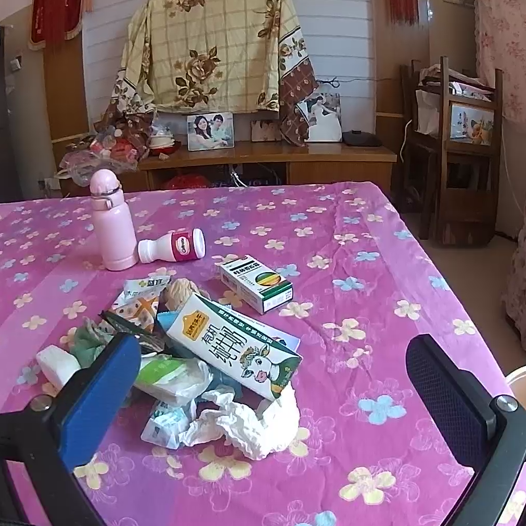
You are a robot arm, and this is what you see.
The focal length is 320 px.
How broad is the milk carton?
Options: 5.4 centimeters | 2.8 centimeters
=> 5.4 centimeters
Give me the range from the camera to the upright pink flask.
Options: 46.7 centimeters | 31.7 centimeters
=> 46.7 centimeters
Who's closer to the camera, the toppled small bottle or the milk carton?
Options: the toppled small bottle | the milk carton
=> the milk carton
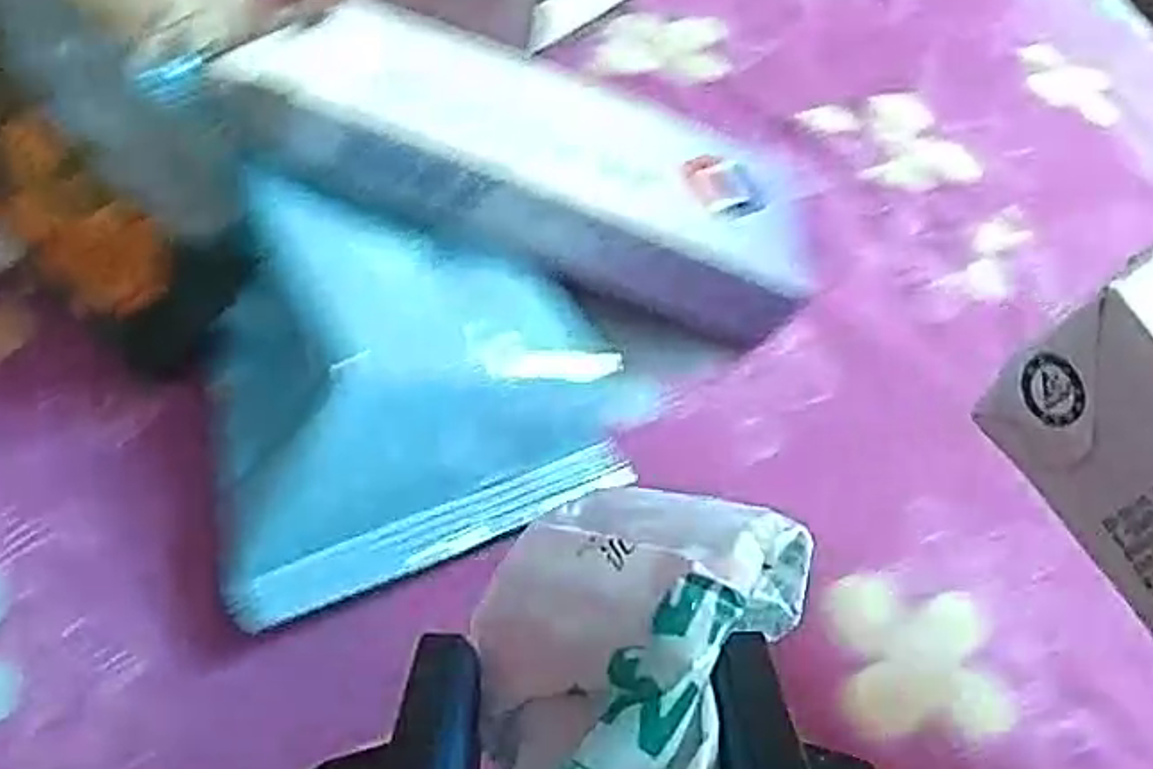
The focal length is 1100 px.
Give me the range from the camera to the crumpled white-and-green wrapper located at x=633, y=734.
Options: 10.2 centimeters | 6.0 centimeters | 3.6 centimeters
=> 10.2 centimeters
